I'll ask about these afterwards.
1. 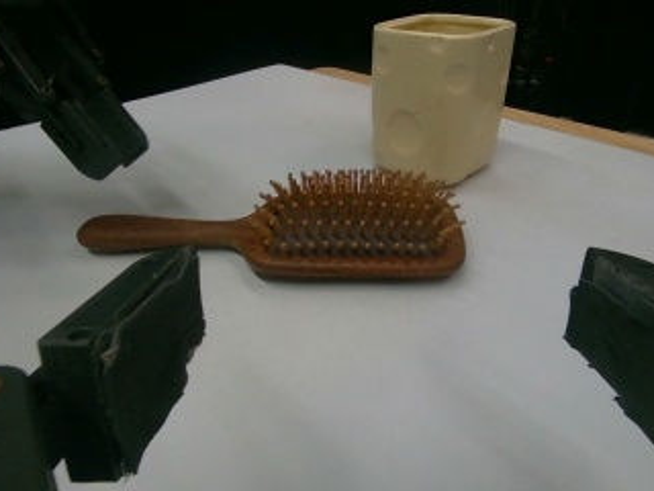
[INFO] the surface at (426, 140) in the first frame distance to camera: 31.5 cm
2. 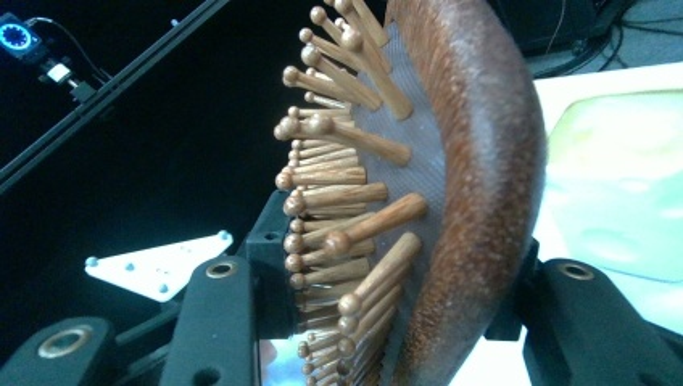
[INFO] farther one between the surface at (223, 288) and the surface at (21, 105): the surface at (21, 105)
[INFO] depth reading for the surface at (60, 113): 86.8 cm
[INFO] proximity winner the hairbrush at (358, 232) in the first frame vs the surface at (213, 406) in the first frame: the surface at (213, 406) in the first frame
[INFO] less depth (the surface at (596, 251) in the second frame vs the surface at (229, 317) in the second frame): the surface at (229, 317) in the second frame
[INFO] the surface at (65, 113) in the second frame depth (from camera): 87.3 cm
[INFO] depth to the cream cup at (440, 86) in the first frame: 28.8 cm
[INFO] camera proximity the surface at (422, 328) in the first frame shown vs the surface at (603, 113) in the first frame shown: the surface at (422, 328) in the first frame shown
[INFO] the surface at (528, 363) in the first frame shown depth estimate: 20.0 cm
